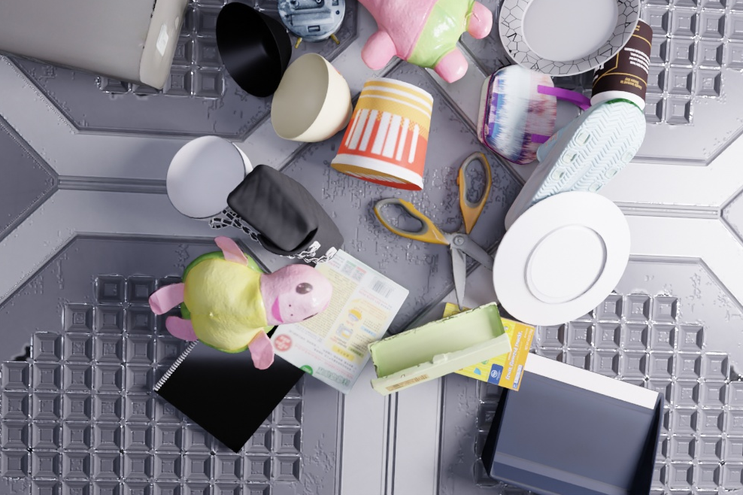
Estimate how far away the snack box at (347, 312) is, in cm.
96.0
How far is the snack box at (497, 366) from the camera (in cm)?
96.5
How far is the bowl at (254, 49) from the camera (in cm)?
91.5
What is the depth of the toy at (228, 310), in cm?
90.4
